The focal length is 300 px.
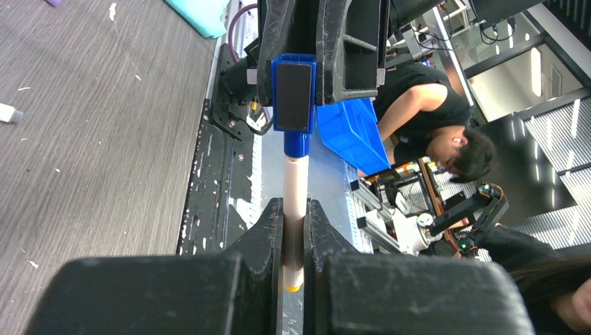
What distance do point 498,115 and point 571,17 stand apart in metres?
1.103

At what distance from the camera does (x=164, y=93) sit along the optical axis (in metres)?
0.391

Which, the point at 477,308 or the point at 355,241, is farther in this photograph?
the point at 355,241

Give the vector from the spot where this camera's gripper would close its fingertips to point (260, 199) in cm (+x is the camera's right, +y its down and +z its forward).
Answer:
(-5.3, 2.9, 32.7)

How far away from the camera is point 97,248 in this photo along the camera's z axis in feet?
0.842

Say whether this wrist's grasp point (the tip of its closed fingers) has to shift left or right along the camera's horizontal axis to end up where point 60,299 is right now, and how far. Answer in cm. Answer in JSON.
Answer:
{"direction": "left", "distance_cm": 2.2}

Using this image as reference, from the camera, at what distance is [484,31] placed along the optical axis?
2.703ft

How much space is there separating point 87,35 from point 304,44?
0.332 m

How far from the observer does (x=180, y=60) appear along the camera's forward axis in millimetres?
443

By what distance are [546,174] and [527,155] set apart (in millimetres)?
259

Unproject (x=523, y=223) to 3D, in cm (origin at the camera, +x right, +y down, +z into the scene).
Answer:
(223.1, 52.9, 291.0)

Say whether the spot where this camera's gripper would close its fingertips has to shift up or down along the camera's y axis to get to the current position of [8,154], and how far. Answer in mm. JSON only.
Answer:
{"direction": "up", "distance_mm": 29}

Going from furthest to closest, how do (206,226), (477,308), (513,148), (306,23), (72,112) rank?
1. (513,148)
2. (206,226)
3. (72,112)
4. (306,23)
5. (477,308)

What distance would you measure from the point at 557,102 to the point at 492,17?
316.9cm

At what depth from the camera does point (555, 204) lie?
2805 mm

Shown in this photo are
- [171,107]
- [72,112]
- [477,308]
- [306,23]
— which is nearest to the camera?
[477,308]

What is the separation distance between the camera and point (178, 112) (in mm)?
399

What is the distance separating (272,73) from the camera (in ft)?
0.300

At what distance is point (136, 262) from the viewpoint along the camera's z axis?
3.4cm

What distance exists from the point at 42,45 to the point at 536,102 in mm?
4185

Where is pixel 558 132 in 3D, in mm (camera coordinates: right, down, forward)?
(2623, -370, 2966)

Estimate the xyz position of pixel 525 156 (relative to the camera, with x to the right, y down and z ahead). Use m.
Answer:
(2.387, -0.133, 3.095)

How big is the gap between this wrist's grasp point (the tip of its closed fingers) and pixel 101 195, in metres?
0.218

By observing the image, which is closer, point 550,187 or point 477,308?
point 477,308

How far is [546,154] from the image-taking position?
9.773ft

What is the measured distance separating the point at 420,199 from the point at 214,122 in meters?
3.741

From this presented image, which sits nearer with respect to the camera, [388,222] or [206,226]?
[206,226]
